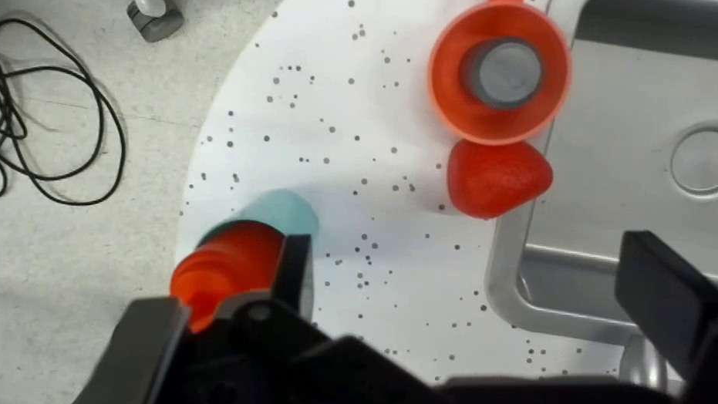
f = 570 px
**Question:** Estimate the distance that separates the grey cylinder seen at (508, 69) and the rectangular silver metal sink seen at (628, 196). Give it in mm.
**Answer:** Roughly 166 mm

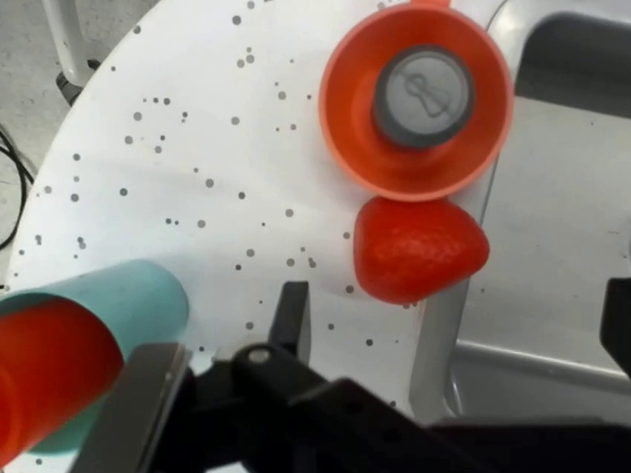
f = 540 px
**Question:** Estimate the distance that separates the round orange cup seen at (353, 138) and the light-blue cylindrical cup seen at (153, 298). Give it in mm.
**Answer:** Roughly 93 mm

